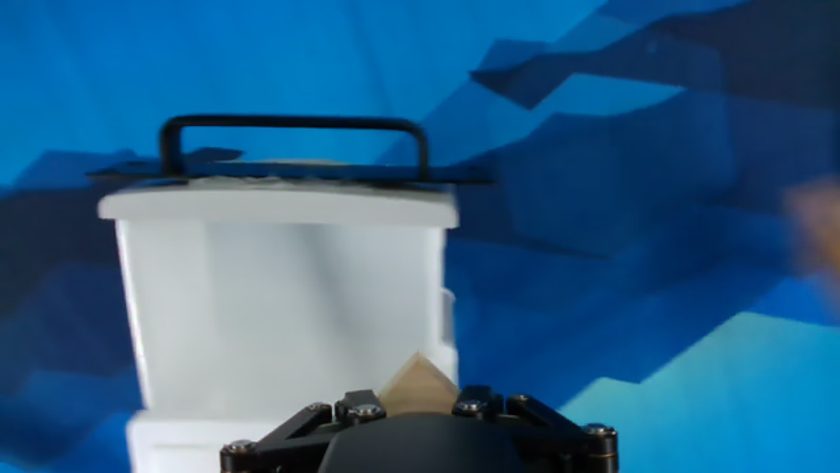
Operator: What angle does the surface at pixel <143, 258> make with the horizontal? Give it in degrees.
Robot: About 88°
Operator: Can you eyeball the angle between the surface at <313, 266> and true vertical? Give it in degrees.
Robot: About 89°
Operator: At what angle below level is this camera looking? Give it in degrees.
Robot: About 72°
